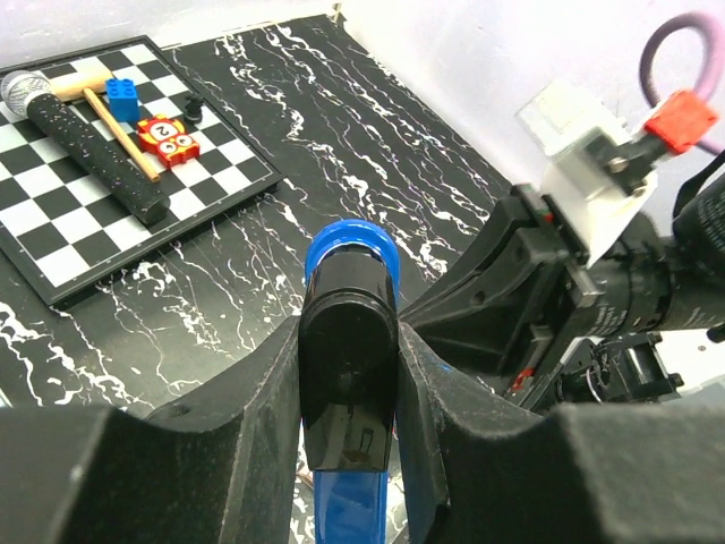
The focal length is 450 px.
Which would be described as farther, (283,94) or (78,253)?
(283,94)

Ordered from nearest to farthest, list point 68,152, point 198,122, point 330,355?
point 330,355 < point 68,152 < point 198,122

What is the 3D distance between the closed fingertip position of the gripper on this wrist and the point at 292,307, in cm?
38.2

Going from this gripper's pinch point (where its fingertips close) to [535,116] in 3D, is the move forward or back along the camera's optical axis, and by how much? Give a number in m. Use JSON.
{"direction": "forward", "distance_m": 0.044}

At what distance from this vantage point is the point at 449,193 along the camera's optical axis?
711mm

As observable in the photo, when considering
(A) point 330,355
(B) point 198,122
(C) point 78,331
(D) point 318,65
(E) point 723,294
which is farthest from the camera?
(D) point 318,65

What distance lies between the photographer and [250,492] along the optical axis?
0.069 metres

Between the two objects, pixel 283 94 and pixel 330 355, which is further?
pixel 283 94

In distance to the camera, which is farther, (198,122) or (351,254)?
(198,122)

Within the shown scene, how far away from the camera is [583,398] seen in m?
0.540

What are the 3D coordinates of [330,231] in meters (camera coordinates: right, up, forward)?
(-0.009, 0.016, 0.166)

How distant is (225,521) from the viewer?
0.213 ft

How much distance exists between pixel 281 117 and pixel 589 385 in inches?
22.22

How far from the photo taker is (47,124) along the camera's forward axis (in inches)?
19.05

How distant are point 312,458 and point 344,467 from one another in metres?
0.011

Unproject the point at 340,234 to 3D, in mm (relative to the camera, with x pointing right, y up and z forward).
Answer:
(-5, 15, 165)

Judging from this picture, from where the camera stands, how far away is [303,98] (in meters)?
0.717

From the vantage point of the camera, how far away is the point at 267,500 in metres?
0.084

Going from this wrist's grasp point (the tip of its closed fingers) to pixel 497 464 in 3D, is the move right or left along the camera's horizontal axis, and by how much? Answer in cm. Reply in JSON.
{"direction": "right", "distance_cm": 1.8}

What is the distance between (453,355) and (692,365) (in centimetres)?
33.5

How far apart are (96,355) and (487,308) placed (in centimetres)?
38.3

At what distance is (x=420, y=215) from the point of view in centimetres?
66.5

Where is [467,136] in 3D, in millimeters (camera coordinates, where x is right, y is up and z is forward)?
(205, 252, 803)

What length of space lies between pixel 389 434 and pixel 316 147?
591 mm

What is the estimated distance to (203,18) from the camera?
702mm

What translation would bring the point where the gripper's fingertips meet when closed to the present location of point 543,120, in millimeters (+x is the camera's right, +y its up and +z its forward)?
(83, 85, 40)

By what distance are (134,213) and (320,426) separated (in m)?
0.435
